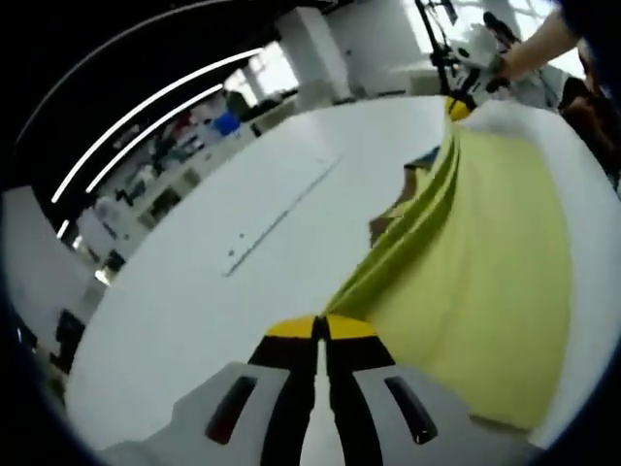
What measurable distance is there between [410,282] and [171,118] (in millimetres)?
6256

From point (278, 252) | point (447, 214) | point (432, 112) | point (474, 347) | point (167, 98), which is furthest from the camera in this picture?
point (167, 98)

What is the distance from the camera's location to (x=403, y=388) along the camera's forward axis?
47mm

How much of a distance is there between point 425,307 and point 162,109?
6213mm

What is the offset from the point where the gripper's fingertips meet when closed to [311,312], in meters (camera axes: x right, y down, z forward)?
(-0.003, 0.021, 0.043)

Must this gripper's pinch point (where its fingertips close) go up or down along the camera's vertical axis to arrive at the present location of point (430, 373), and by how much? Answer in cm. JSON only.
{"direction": "down", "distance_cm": 4.2}

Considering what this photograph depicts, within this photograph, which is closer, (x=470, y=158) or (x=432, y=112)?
(x=470, y=158)

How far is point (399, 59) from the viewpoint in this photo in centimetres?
275.8

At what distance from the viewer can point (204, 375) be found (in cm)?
14.5

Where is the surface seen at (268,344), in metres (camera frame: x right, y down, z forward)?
(-0.022, 0.050, 0.077)

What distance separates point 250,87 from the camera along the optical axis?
453.4cm

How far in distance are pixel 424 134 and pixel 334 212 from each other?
0.802 feet

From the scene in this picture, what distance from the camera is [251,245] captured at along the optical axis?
0.882 ft

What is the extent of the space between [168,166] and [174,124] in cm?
119.9

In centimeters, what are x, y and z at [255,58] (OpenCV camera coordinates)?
(-163.4, -439.1, 379.5)

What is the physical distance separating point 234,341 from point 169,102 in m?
6.14

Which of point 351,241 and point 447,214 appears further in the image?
point 351,241

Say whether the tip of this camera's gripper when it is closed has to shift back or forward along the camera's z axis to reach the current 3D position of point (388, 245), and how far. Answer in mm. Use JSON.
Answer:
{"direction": "forward", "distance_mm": 34}

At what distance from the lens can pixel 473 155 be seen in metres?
0.21

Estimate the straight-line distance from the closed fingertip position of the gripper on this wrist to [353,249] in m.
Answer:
0.09

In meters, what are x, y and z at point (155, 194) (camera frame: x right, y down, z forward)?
(-1.649, -0.343, 1.583)

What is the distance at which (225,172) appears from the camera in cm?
64.0

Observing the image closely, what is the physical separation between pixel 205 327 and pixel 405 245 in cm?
22.8

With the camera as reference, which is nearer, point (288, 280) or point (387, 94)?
point (288, 280)

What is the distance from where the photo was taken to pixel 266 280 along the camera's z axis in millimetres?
214

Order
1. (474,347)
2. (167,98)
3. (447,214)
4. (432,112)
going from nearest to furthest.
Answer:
(474,347) < (447,214) < (432,112) < (167,98)

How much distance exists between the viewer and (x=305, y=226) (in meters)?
0.26
